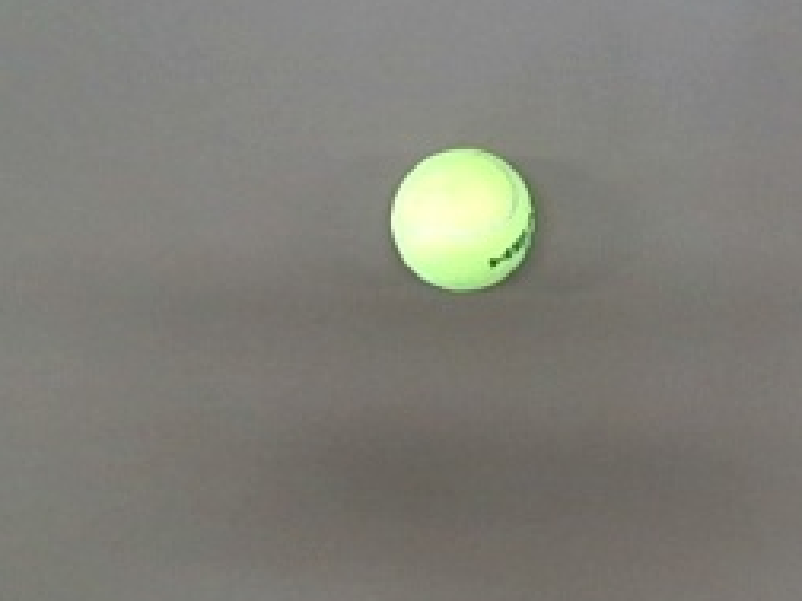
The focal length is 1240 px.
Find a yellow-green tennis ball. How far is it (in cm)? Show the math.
Pixel: (459, 205)
Edge pixels: (393, 221), (533, 221)
Span in the image = 533 − 393 = 140 px
Physical span ≈ 6.3 cm
Distance = focal length × physical span ÷ span in the image = 1240 × 6.3 ÷ 140 = 55.8 cm
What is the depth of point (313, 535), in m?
0.647
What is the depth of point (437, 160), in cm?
56.1
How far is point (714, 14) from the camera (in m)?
0.586
